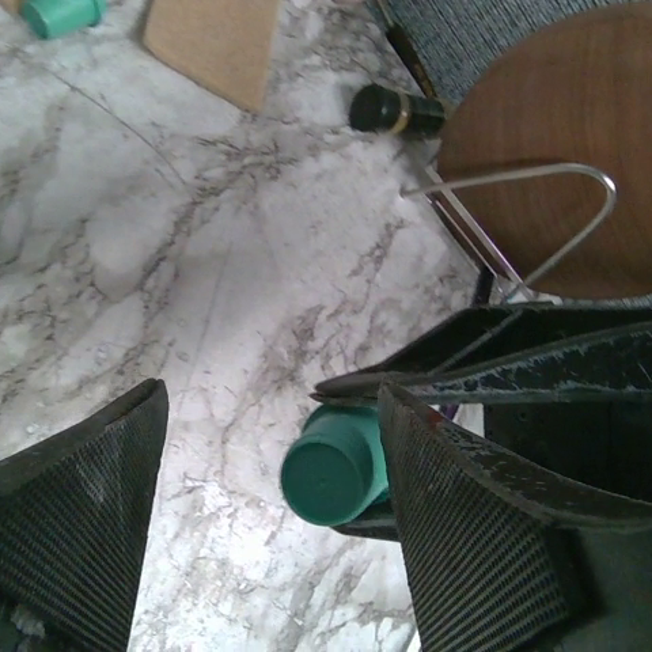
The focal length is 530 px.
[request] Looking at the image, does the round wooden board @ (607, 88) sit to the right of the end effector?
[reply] yep
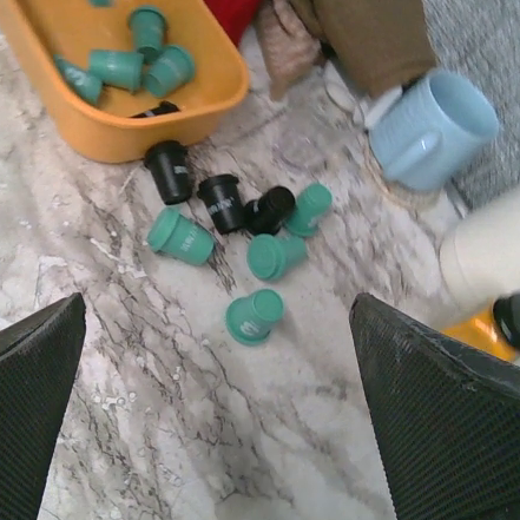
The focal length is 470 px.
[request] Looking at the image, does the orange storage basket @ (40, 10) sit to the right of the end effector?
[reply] nope
